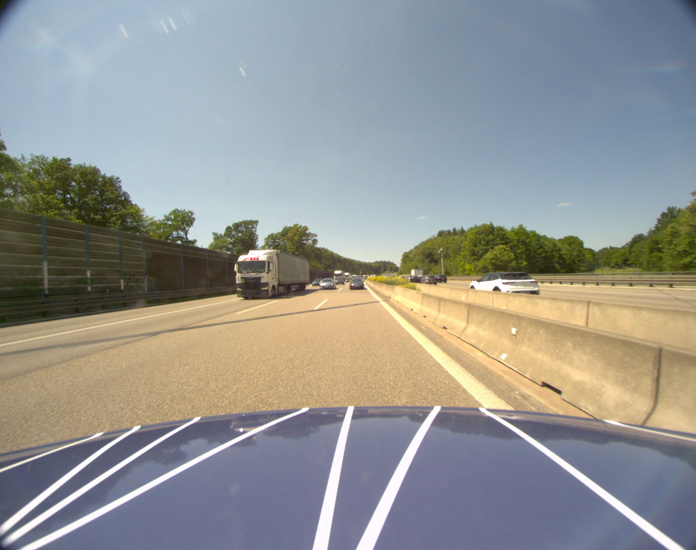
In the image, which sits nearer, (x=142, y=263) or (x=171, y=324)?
(x=171, y=324)

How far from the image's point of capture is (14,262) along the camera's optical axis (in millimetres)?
11771

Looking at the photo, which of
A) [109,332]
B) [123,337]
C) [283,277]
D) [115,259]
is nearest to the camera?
[123,337]

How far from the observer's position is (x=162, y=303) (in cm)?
1814

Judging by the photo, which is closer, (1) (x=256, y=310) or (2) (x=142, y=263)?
(1) (x=256, y=310)

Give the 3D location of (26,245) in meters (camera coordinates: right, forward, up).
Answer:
(-15.00, 12.22, 1.39)

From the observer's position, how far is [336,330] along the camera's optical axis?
8.06 meters

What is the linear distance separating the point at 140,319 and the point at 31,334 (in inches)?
123

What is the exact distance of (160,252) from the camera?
20.5m

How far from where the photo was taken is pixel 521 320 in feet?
22.5

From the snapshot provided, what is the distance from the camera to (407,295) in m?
12.2

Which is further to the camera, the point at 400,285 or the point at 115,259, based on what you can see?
the point at 400,285

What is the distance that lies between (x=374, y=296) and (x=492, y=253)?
113 ft

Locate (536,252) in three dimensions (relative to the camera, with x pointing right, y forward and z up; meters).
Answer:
(55.68, 74.81, 6.70)

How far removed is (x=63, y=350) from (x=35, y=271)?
9.78 m

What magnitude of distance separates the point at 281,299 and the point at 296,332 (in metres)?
12.2

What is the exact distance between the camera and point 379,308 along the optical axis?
12939mm

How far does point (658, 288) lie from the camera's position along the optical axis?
1738cm

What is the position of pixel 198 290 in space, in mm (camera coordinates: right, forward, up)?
(-13314, 23110, -1375)

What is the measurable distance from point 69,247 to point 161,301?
6781 millimetres

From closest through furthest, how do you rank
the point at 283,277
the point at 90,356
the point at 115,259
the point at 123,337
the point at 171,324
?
the point at 90,356 < the point at 123,337 < the point at 171,324 < the point at 115,259 < the point at 283,277

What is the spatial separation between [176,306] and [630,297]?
88.3 ft

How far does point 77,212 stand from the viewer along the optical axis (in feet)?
111
